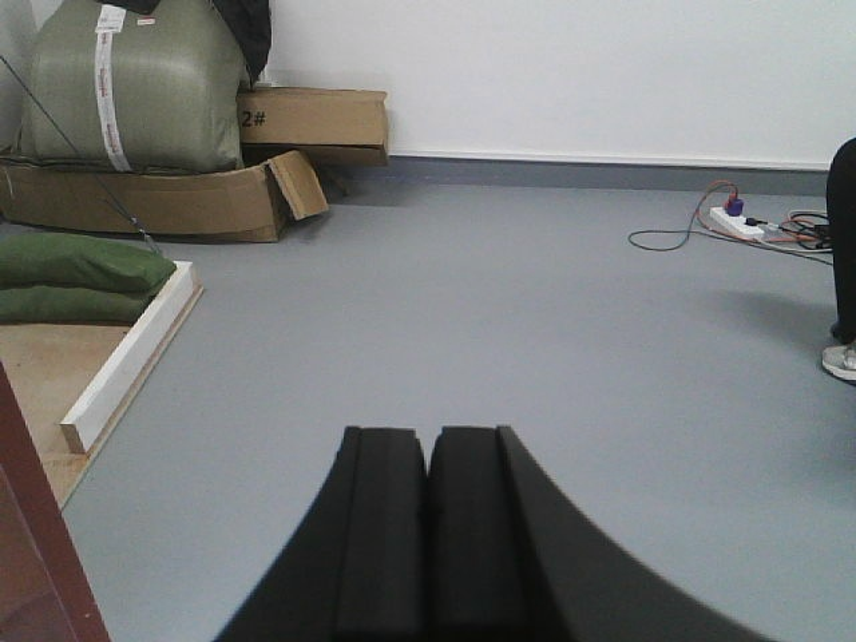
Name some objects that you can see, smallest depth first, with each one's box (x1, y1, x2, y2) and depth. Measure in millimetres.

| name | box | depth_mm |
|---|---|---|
| wooden tray | [0, 262, 202, 506] | 1512 |
| green sandbag | [0, 233, 175, 293] | 1669 |
| green sandbag | [0, 285, 156, 324] | 1690 |
| green sandbag | [19, 0, 246, 173] | 1945 |
| cardboard box | [0, 151, 329, 242] | 2085 |
| cardboard box | [238, 87, 389, 166] | 2228 |
| black cable | [778, 210, 832, 250] | 2266 |
| white power strip | [710, 207, 765, 241] | 2267 |

